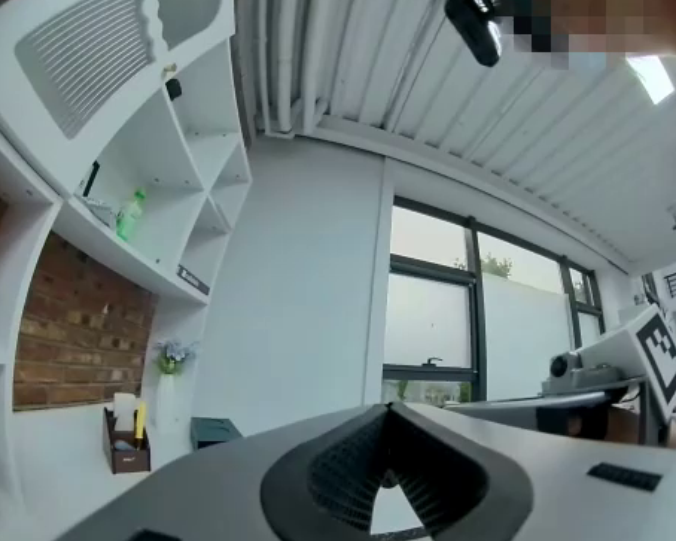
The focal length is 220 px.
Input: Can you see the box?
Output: Yes.
